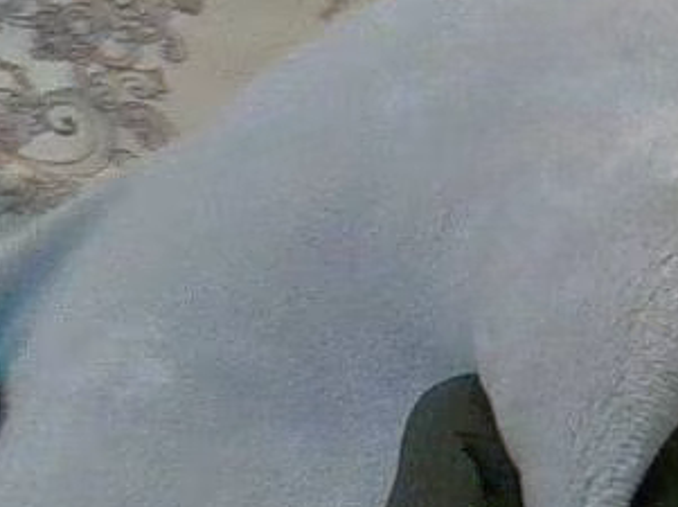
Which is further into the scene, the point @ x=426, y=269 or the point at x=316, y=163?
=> the point at x=316, y=163
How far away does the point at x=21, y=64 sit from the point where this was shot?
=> 62.3 centimeters
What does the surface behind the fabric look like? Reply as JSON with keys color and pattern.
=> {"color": "beige", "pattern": "brownish-grey swirls"}
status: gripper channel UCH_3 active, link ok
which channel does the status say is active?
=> The active channel is UCH_3.
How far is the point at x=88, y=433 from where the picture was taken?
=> 13.8 centimeters
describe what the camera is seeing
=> A close-up of pale grey-blue fabric fills most of the view, with a dark shape at the bottom and a patterned beige surface at the top left.
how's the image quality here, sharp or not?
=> Soft, blurry and low-detail
